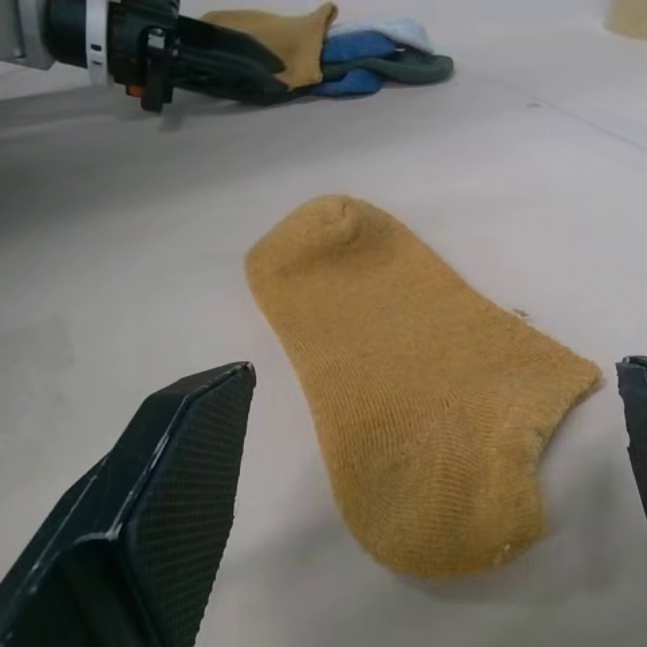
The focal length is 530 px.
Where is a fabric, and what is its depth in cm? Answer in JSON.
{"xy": [407, 33], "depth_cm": 37.8}
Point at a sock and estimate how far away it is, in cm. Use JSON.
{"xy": [437, 394], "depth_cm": 16.1}
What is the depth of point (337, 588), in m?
0.125
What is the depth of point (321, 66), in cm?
36.4
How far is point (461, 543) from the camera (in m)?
0.128
